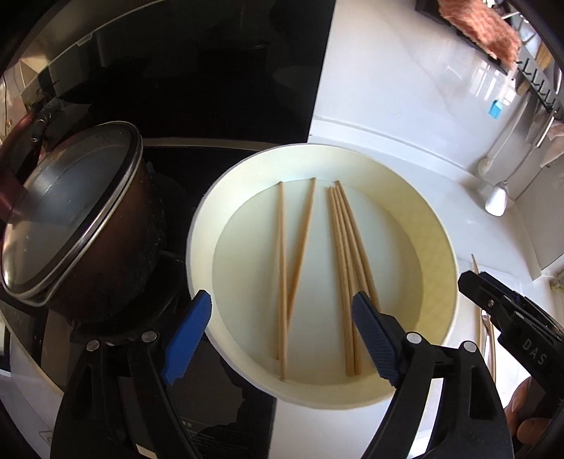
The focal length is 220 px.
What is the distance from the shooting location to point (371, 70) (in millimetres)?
278

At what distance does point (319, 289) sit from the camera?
224mm

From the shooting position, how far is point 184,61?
23.0 cm

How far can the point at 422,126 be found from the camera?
345 millimetres

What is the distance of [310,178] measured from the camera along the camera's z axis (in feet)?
0.98

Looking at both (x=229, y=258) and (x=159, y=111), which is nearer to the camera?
(x=229, y=258)

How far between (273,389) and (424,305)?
0.21 meters

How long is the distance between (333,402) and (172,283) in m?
0.17

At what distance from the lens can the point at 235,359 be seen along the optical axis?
0.14 meters

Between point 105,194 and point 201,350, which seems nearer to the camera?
point 105,194

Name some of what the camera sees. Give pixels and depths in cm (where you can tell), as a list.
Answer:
- pink cloth [483, 24]
- glass lid [74, 218]
- black cooktop [182, 171]: 33.1 cm
- cream round container [437, 225]: 22.2 cm

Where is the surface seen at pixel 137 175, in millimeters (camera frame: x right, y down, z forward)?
(-105, -44, 127)

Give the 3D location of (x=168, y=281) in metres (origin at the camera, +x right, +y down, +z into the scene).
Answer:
(-0.108, 0.043, 0.182)

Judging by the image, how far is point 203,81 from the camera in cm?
26.4

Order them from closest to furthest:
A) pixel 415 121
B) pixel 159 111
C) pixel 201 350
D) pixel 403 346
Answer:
1. pixel 403 346
2. pixel 201 350
3. pixel 159 111
4. pixel 415 121

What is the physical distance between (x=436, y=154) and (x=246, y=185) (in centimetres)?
44.9

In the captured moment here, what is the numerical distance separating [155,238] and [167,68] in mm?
294

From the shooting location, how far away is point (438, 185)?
1.273ft
